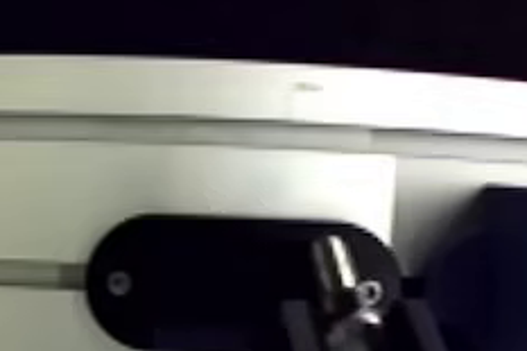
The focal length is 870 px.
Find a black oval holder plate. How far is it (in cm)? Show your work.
Position in the image: (193, 277)
Edge pixels: (86, 281), (398, 291)
Span in the image = √((398 − 86)² + (291 − 281)²) = 312 px
Physical span ≈ 10.2 cm
Depth = focal length × physical span / span in the image = 870 × 10.2 / 312 = 28.4 cm
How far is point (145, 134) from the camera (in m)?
0.291
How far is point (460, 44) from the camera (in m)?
0.286
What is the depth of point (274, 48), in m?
0.285
